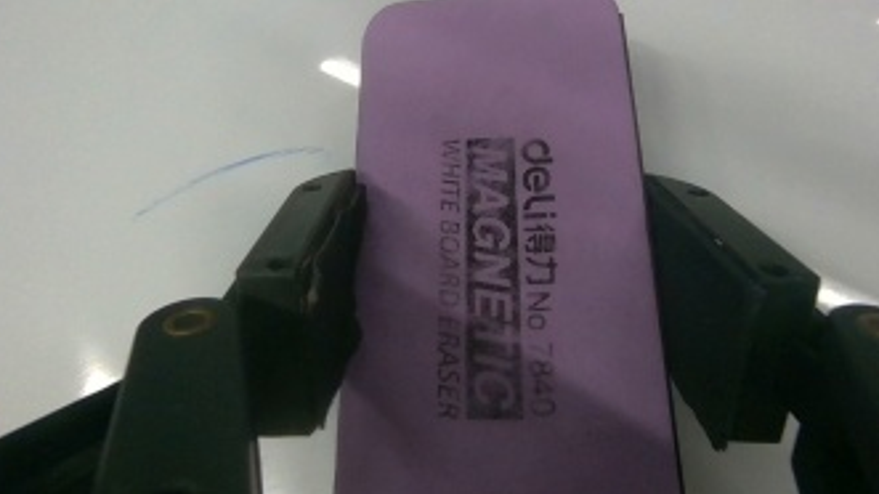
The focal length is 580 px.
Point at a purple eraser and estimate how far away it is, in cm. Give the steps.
Pixel: (505, 405)
Edges: (365, 245), (646, 245)
Size in the image = 646 - 365 = 281 px
Real size ≈ 4.2 cm
Depth = focal length · real size / size in the image = 580 · 4.2 / 281 = 8.7 cm
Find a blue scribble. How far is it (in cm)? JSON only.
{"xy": [309, 150], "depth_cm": 14.0}
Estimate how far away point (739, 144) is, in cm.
12.4
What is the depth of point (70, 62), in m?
0.162
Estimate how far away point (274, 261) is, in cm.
7.1
